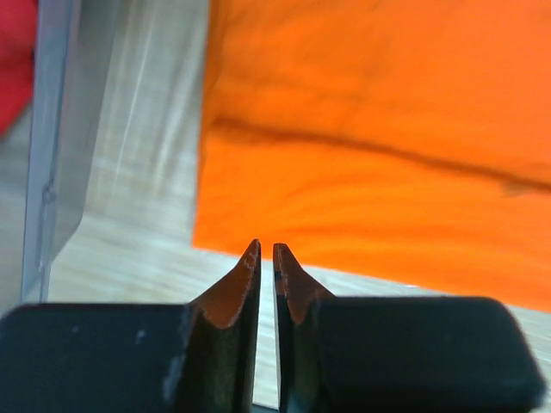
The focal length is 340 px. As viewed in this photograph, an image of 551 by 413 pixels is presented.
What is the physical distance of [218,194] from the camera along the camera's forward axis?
22.4cm

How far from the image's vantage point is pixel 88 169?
224 mm

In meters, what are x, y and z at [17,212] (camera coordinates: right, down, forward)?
(-0.189, 0.003, 0.245)

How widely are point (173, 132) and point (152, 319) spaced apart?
0.19 meters

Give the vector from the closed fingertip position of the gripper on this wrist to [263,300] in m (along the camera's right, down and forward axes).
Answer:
(-0.007, 0.055, 0.119)

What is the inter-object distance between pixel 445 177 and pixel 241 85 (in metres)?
0.13

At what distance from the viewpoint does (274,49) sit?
18.0 centimetres

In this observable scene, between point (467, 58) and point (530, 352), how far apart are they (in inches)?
7.28

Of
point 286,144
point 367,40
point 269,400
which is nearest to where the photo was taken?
point 367,40

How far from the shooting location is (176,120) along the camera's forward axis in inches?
7.99

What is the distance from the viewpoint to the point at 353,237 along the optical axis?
231 millimetres

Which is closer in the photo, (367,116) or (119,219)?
(367,116)

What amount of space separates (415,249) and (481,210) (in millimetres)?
48

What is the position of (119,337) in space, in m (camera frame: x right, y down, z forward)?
(-0.015, 0.012, 0.032)

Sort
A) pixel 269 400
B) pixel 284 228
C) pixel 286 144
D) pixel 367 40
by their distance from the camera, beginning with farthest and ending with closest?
1. pixel 269 400
2. pixel 284 228
3. pixel 286 144
4. pixel 367 40

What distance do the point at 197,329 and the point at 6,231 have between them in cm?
29.2

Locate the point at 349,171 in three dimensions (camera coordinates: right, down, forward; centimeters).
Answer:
(4.5, -2.3, 20.8)

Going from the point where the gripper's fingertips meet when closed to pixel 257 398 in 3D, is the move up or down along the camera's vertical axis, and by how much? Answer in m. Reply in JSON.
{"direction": "down", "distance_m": 0.172}

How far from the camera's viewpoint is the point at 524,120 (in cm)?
18.7

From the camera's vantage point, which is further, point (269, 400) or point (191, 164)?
point (269, 400)

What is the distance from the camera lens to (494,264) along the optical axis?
23.3cm

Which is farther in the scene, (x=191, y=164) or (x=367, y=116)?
(x=191, y=164)

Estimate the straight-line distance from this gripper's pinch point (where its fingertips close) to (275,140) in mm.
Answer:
80

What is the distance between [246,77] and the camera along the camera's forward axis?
0.19 m

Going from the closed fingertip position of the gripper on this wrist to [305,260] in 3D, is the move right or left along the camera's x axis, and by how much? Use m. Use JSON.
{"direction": "right", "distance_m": 0.024}

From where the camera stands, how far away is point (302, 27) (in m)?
0.17

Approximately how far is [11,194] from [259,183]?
0.18 meters
